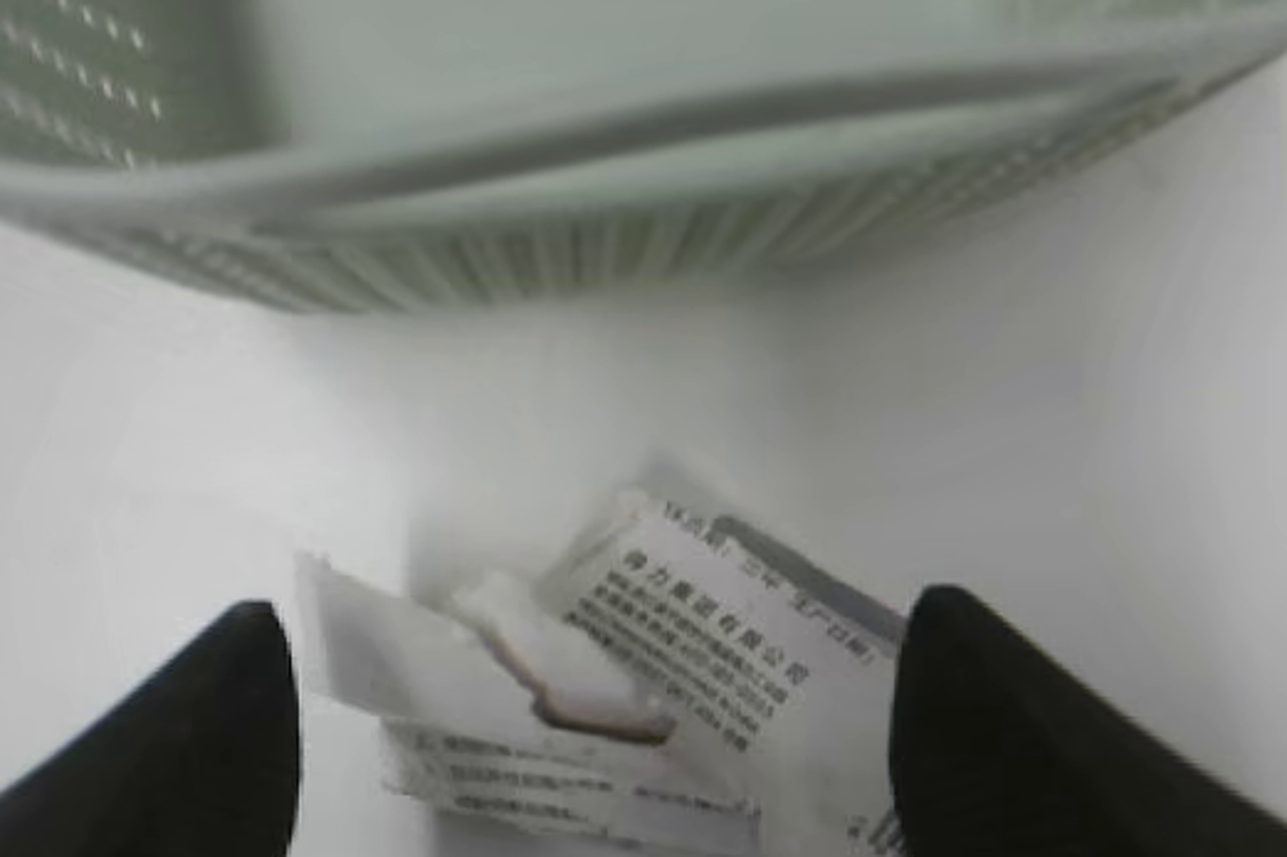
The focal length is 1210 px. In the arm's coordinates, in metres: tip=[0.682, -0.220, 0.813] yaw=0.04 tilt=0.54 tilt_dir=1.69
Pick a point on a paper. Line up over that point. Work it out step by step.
Paper: pixel (655, 692)
Going straight down, the gripper lands at: (607, 663)
Offset right in the picture ~ 0.006 m
Offset up in the picture ~ -0.003 m
Picture right, in the arm's axes = (cos(yaw), sin(yaw)) = (cos(0.04), sin(0.04)) = (0.999, 0.040)
Picture up, in the arm's axes = (-sin(yaw), cos(yaw)) = (-0.040, 0.999)
Move = offset right * picture right + offset up * picture up = 0.006 * (0.999, 0.040) + (-0.003) * (-0.040, 0.999) = (0.006, -0.003) m
Target = tip + move = (0.682, -0.220) + (0.006, -0.003) = (0.688, -0.223) m
Length of the move = sqrt(0.006**2 + (-0.003)**2) = 0.007 m
Lined up before the move (within 0.02 m)? 0.007 < 0.02, so yes
